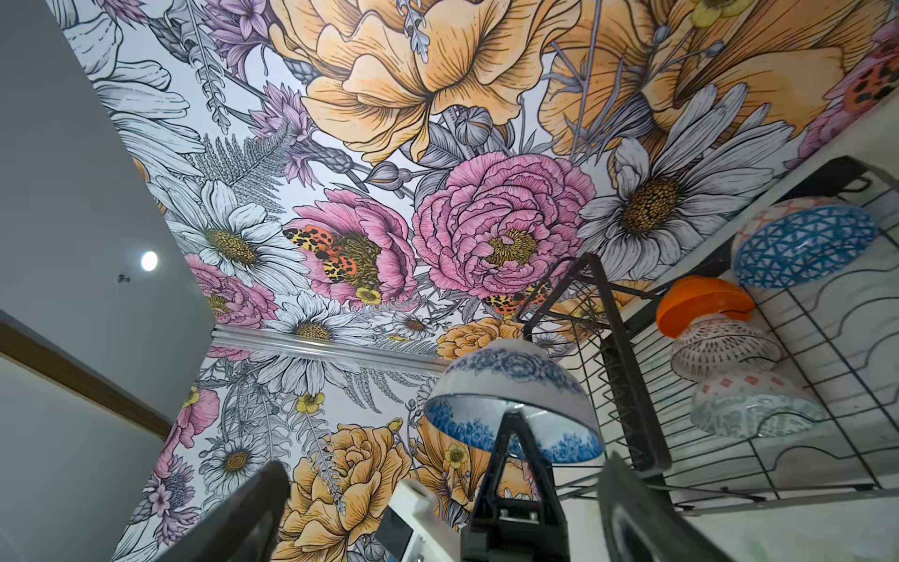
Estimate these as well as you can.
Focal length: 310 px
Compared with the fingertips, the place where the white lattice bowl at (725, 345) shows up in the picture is higher.
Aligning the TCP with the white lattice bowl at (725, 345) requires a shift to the right.
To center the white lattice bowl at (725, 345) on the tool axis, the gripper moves 34.6 centimeters right and 13.0 centimeters down.
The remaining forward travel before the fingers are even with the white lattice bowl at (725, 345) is 24.8 centimeters.
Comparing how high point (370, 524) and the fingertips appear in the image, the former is lower.
